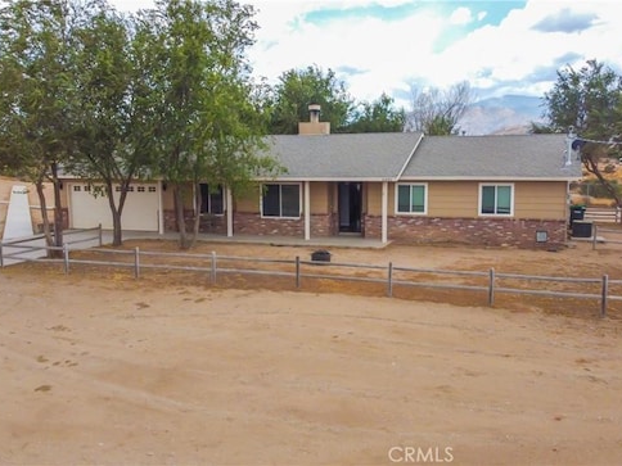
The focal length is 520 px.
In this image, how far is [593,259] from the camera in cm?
1504

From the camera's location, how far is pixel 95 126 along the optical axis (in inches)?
564

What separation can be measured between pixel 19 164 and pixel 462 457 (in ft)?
44.7

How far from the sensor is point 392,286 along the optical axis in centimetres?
1136

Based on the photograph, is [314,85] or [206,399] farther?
[314,85]

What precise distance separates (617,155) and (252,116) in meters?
17.9

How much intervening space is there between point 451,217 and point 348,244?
3697 mm

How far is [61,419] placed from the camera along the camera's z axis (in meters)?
6.03

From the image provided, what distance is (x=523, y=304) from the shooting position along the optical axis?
33.5 ft

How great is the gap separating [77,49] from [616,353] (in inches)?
560

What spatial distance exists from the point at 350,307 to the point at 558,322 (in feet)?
12.5

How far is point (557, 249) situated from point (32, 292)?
14988mm

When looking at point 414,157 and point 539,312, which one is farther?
point 414,157

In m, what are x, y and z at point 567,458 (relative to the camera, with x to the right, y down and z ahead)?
(2.45, 2.16, 4.92)

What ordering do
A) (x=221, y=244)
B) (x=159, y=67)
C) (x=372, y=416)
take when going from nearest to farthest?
(x=372, y=416)
(x=159, y=67)
(x=221, y=244)

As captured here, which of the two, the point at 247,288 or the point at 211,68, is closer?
the point at 247,288

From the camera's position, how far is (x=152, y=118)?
1519 cm

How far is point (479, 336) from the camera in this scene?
8.48 meters

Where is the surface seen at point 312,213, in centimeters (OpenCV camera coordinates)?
(8, -70, 1909)

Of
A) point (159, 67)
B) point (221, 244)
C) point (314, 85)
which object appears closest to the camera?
point (159, 67)

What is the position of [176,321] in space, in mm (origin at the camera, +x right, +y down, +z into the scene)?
(-2459, 1627, 9708)

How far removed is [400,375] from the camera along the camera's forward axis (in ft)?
22.9

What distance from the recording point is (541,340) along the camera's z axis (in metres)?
8.25
